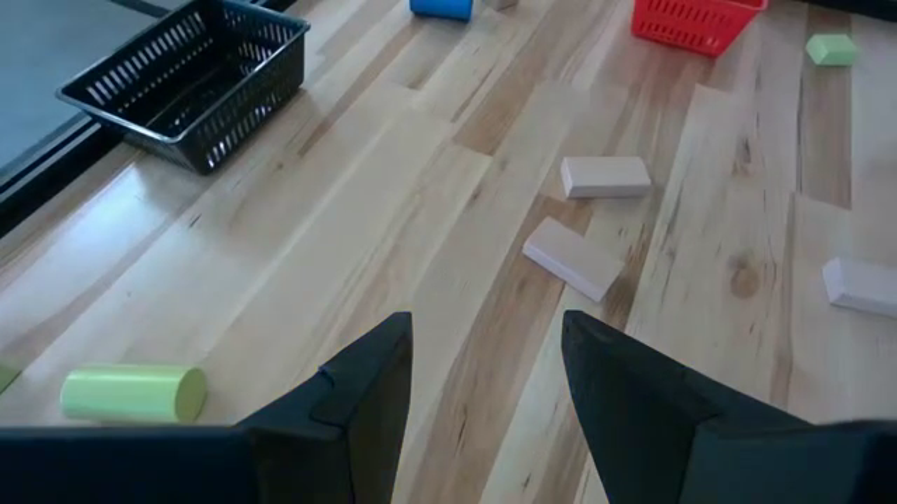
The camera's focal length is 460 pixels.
In the wrist camera view, aligning the jaws with the lime cylinder at (133, 395) takes a move of 17.6 centimeters to the left and 9.3 centimeters down.
The distance from the camera to the lime cylinder at (133, 395) is 23.4 centimeters.
